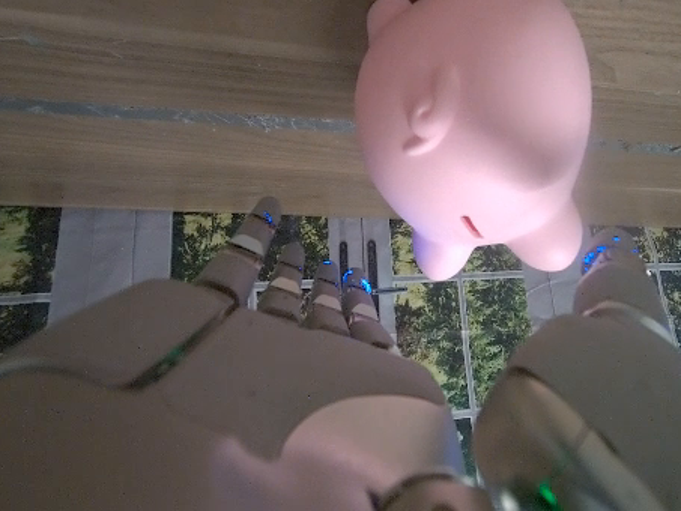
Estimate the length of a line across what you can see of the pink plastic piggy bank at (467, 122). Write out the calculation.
Physical span ≈ 9.8 cm
Edge pixels: (360, 142), (591, 101)
Span in the image = √((591 − 360)² + (142 − 101)²) = 235 px
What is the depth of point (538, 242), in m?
0.17
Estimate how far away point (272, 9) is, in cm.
18.2
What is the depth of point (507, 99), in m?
0.13
